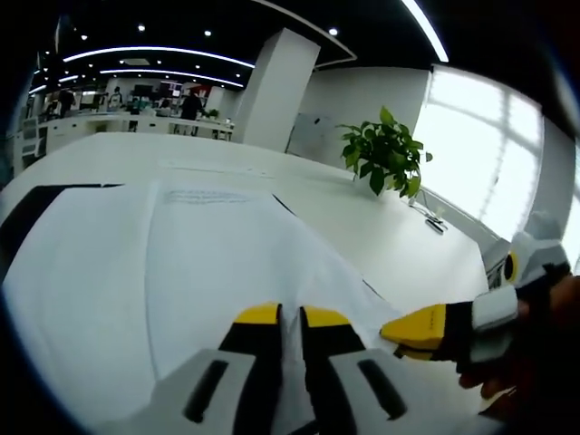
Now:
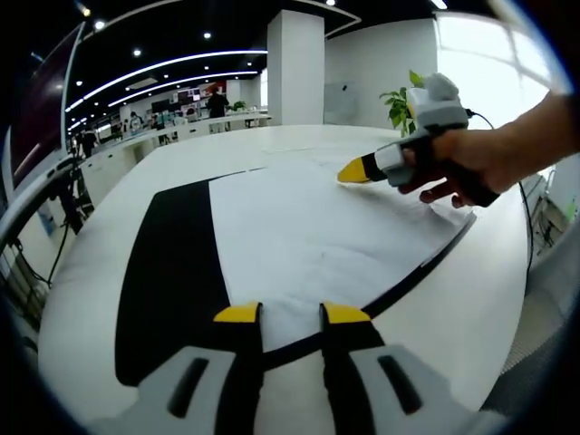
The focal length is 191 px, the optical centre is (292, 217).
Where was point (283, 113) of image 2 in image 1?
[246, 131]
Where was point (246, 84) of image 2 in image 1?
[229, 95]
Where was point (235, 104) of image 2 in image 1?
[210, 111]
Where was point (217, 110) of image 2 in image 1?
[189, 111]
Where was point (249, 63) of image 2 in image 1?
[238, 75]
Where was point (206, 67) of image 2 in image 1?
[197, 66]
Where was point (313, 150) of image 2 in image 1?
[206, 173]
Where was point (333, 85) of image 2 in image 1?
[307, 116]
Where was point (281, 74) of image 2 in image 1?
[257, 92]
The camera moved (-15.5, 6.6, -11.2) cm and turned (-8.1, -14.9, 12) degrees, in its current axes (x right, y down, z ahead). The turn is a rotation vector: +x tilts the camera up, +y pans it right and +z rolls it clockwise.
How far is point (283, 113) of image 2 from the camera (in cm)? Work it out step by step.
Match in image 1: (246, 131)
Lens distortion: too large to triangulate
Depth by eye ≈ 249.8 cm
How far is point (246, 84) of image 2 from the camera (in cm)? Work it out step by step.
Match in image 1: (229, 95)
Lens distortion: too large to triangulate
Depth by eye ≈ 560.1 cm
